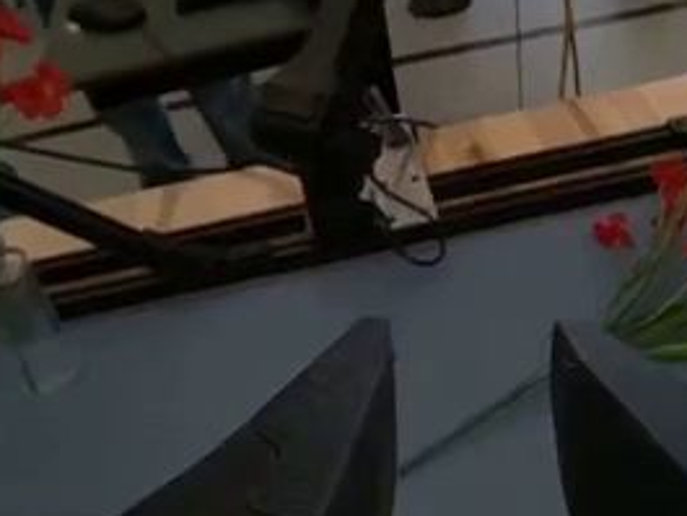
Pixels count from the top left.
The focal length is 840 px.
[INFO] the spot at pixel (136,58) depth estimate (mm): 1016
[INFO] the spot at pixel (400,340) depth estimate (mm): 657
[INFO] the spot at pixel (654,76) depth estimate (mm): 2538
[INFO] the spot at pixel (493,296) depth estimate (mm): 673
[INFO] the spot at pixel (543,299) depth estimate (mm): 659
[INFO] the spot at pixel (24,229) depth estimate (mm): 822
